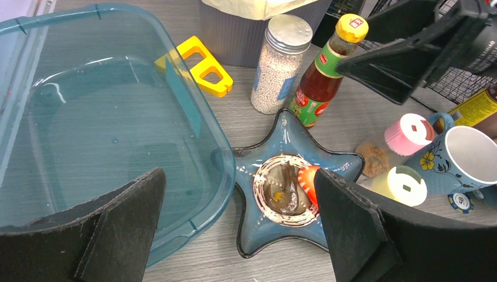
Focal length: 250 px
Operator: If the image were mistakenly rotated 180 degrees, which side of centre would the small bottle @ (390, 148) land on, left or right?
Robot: Left.
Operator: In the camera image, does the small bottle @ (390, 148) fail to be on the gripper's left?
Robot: Yes.
